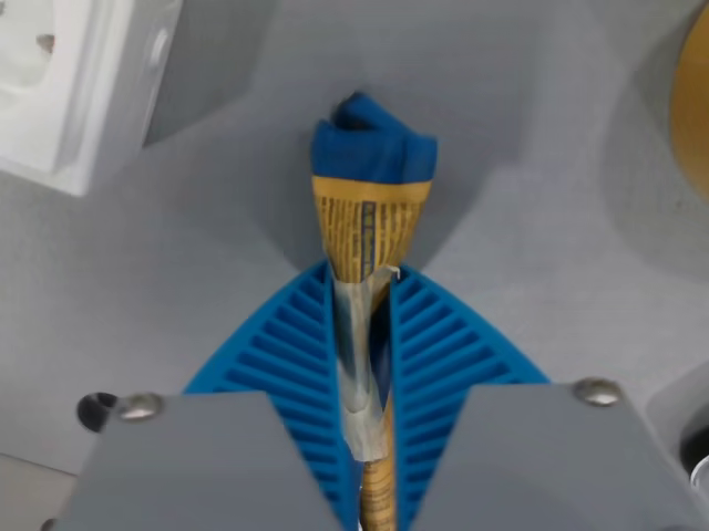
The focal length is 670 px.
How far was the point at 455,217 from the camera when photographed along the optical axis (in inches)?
7.84

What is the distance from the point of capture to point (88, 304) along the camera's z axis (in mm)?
209

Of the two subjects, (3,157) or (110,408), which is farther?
(110,408)

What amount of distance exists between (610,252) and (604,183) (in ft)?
0.08

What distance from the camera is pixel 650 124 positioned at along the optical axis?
0.19 m

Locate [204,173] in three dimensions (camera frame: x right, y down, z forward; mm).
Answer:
(-44, -28, 191)

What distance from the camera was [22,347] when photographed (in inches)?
8.50

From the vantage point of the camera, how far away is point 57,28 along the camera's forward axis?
12.9cm

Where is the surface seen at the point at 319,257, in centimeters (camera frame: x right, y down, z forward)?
(-1.2, -0.5, 20.4)

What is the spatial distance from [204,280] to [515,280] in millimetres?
97

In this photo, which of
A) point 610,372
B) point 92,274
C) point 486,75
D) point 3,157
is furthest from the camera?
point 610,372

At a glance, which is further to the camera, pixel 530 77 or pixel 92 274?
pixel 92 274

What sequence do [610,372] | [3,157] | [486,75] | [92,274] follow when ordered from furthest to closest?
[610,372] > [92,274] > [486,75] > [3,157]

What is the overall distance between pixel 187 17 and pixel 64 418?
14.0 centimetres

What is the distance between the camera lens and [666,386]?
22.9 centimetres

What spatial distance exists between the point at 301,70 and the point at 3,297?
116 millimetres

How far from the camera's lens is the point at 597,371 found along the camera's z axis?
0.740ft

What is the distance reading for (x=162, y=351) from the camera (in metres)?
0.22

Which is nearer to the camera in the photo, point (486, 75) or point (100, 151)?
point (100, 151)

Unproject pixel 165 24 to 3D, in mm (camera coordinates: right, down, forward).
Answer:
(-46, -59, 161)

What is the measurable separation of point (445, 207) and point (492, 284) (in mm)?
31

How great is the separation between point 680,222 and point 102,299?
177 mm

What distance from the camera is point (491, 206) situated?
0.649ft
